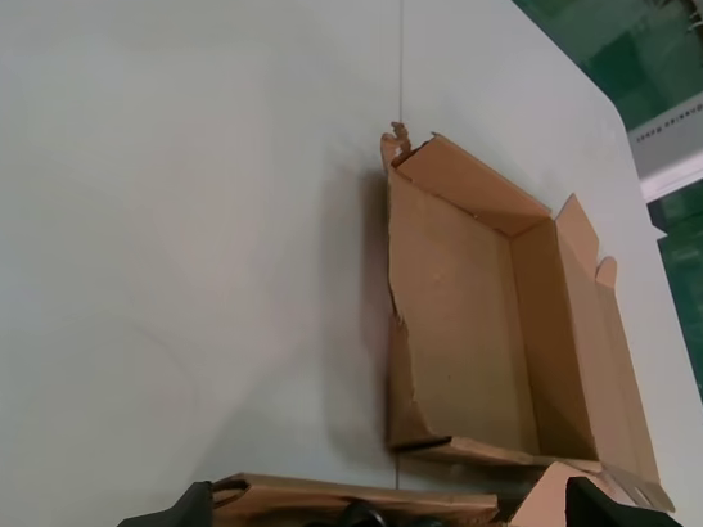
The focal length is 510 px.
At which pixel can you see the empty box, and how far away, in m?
[454,321], 0.411 m

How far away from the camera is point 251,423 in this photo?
0.915 ft

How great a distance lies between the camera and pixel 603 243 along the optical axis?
0.67 meters

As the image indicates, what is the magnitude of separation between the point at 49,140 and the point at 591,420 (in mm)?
421

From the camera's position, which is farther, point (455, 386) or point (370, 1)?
point (370, 1)

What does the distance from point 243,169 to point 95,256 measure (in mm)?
118

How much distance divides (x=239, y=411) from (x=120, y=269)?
0.10m

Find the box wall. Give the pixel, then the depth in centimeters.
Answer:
(346, 498), 23.3 centimeters

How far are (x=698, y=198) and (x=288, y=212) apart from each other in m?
4.00

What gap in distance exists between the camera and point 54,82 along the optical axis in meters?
0.29

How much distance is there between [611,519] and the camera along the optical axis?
0.12 meters

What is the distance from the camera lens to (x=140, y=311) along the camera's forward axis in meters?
0.27

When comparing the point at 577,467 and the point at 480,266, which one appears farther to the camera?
the point at 480,266

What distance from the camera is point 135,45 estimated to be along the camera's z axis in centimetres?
33.7

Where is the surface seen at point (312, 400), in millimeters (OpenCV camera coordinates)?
(-24, 84, 308)

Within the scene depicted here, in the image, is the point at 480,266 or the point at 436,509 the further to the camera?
the point at 480,266

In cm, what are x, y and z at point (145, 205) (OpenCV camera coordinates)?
(-11.8, -3.3, 29.5)

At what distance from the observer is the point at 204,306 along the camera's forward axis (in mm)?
291

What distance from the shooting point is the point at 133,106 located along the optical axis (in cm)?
31.6
